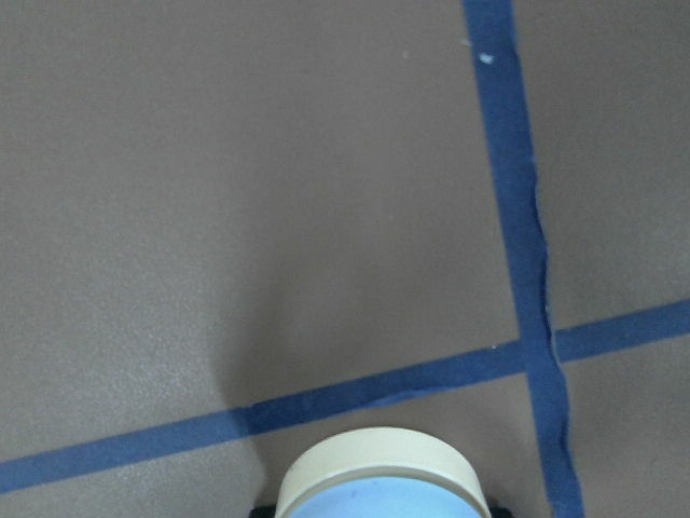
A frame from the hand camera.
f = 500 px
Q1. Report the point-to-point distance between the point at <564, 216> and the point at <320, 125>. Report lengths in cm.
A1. ~7.2 cm

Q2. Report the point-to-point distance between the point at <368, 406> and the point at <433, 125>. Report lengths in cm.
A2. ~8.5 cm

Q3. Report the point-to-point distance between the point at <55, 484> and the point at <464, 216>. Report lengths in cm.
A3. ~15.2 cm

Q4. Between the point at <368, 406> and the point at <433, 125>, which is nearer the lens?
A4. The point at <433, 125> is closer to the camera.

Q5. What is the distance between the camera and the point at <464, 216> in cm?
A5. About 14.0 cm from the camera.

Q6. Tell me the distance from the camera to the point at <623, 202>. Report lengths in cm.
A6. 14.0 cm or so.

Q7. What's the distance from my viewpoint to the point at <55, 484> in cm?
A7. Its depth is about 15.9 cm.

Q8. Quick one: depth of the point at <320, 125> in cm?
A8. 13.4 cm, roughly.

